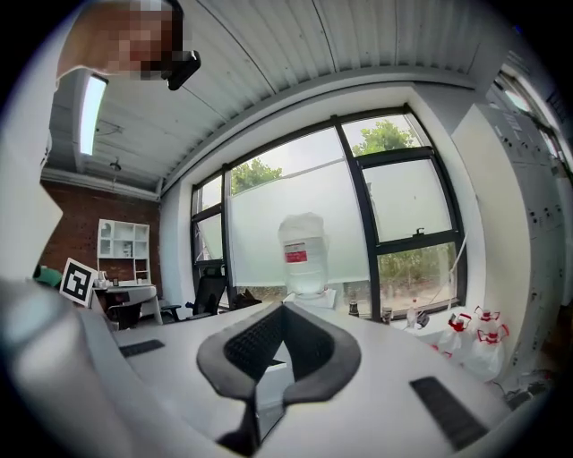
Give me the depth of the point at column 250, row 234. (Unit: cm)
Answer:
Around 162.9 cm.
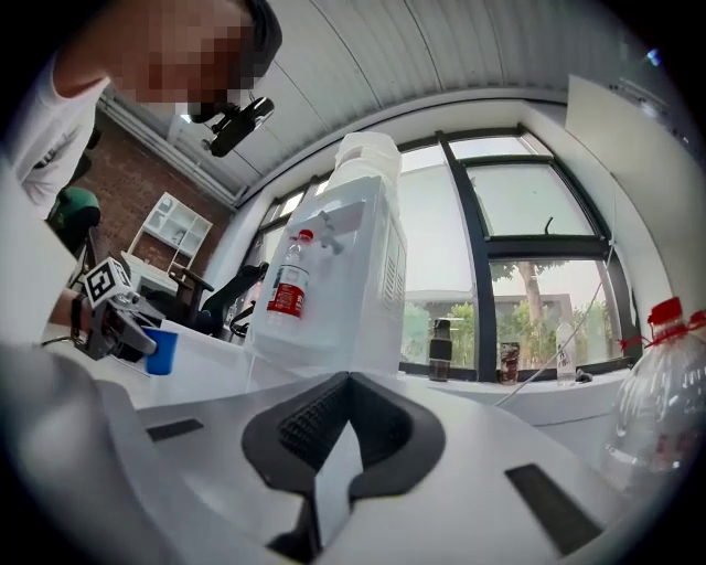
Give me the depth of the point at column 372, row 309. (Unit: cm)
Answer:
Around 26.8 cm.
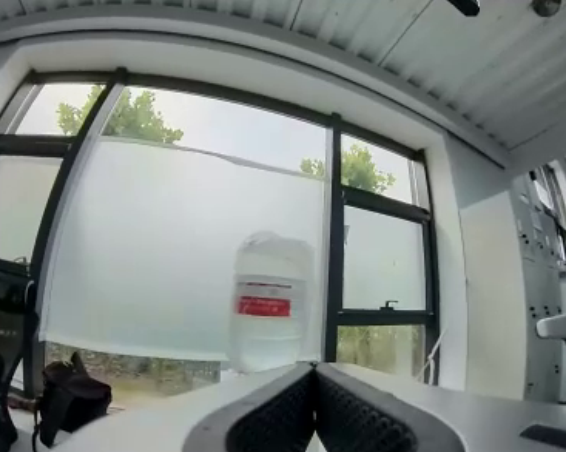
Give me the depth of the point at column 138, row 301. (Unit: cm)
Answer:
Around 109.9 cm.
